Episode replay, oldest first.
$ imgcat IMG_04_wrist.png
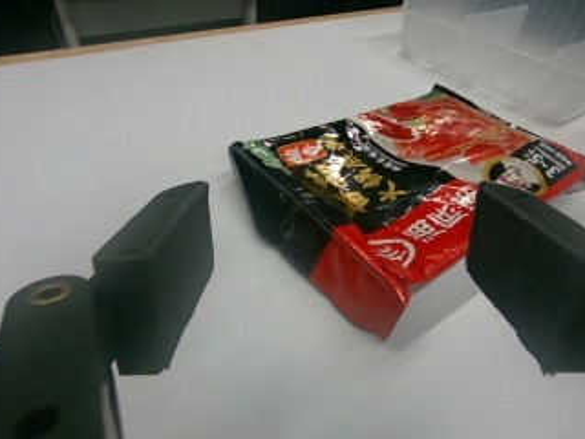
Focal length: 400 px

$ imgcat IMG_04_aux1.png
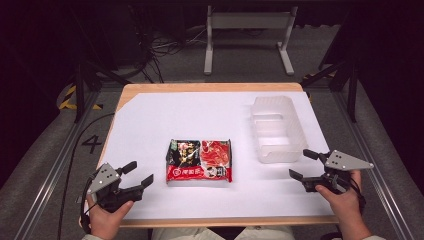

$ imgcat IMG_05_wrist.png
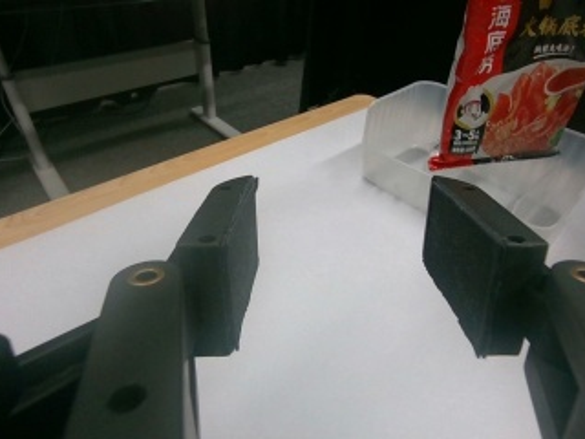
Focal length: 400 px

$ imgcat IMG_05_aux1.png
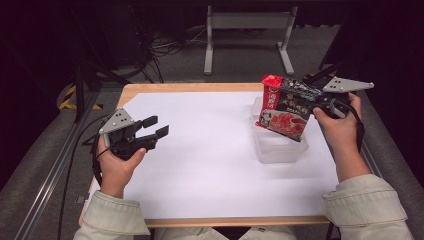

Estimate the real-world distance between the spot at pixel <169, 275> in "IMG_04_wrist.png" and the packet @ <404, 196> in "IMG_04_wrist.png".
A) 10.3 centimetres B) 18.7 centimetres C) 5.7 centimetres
B

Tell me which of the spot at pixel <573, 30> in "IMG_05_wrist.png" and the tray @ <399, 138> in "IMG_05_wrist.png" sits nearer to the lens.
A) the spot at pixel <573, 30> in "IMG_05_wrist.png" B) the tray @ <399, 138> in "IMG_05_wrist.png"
A

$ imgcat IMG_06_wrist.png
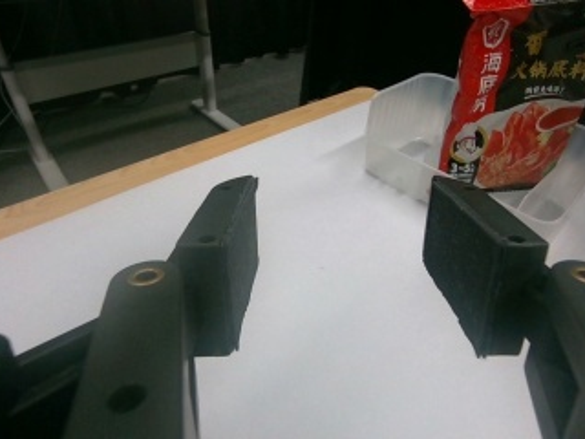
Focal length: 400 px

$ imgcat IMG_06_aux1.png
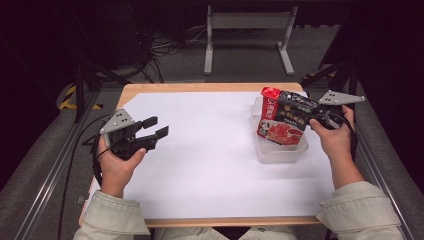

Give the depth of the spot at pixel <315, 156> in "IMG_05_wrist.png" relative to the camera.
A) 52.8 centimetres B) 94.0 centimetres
A

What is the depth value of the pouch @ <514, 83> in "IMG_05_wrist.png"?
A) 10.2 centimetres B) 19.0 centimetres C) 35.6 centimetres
C

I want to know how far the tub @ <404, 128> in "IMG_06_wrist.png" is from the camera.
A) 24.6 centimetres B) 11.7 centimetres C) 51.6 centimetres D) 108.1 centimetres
C

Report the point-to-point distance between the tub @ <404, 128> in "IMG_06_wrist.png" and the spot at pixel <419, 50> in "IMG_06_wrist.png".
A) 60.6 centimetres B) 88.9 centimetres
B

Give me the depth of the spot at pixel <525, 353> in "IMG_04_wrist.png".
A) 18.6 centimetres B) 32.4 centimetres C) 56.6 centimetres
A

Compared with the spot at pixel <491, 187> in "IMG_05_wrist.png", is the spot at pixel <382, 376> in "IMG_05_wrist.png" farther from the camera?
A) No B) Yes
A

